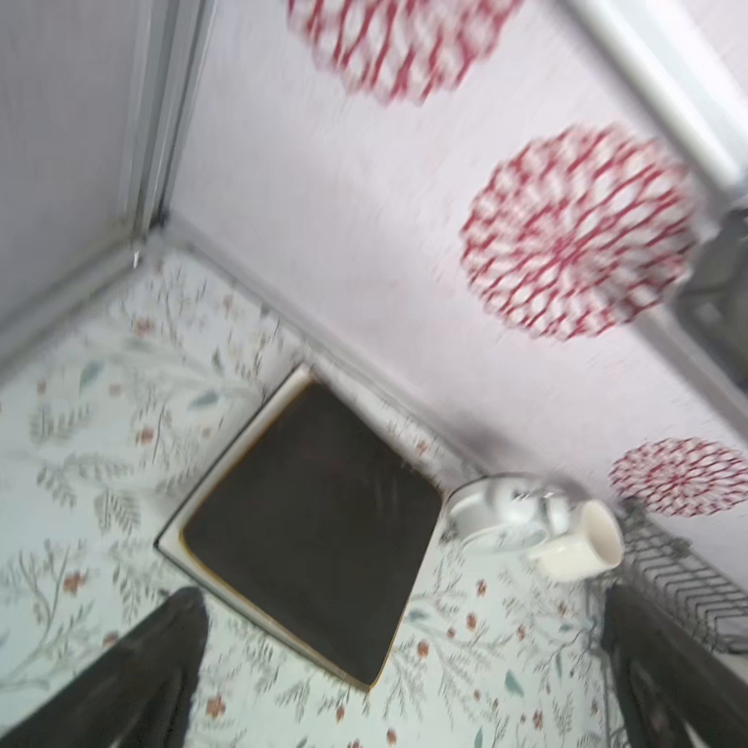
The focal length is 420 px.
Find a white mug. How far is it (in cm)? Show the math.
Pixel: (585, 551)
Edges: (551, 577), (615, 519)
Apparent span = sqrt((615 - 551)**2 + (577 - 519)**2) = 86 px
Real span ~ 11.3 cm
Depth = focal length * real span / apparent span = 420 * 11.3 / 86 = 55.2 cm
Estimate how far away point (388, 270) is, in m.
0.467
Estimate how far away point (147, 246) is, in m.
0.439
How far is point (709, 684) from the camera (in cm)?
6.0
